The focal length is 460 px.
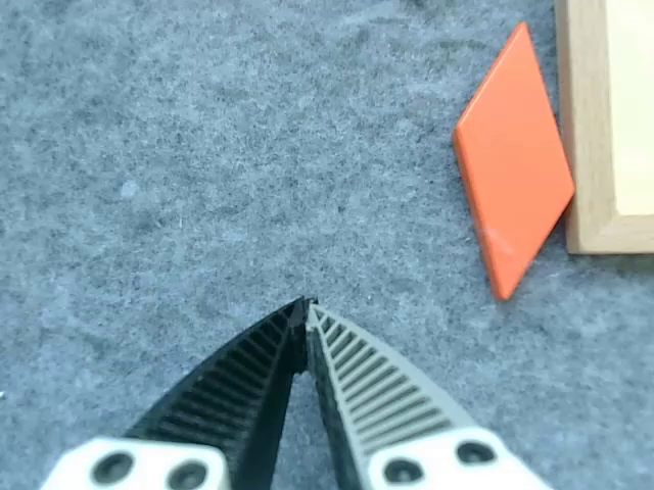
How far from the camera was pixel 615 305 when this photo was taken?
0.122 m

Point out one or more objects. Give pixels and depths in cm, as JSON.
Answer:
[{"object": "orange parallelogram", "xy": [514, 160], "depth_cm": 12.0}]

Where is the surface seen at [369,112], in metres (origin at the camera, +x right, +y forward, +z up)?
(0.013, 0.134, 0.039)

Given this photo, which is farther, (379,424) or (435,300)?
(435,300)

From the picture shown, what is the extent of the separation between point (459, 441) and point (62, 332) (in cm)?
11.7

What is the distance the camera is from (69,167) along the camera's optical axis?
0.465ft

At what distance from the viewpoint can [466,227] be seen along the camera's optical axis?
0.128m

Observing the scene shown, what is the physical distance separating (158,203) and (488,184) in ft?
0.307

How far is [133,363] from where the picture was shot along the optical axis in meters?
0.135

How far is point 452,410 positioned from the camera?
86mm

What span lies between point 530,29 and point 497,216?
0.057 metres

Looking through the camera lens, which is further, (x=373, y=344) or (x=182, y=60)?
(x=182, y=60)

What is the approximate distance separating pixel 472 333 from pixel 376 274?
0.030 meters

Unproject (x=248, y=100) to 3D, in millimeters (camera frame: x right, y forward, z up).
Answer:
(-23, 137, 43)

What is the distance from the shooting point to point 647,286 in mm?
122

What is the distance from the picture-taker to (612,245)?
0.116 metres

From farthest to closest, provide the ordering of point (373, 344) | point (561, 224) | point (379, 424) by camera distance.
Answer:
point (561, 224) > point (373, 344) > point (379, 424)

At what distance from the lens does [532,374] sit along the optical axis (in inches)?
4.83
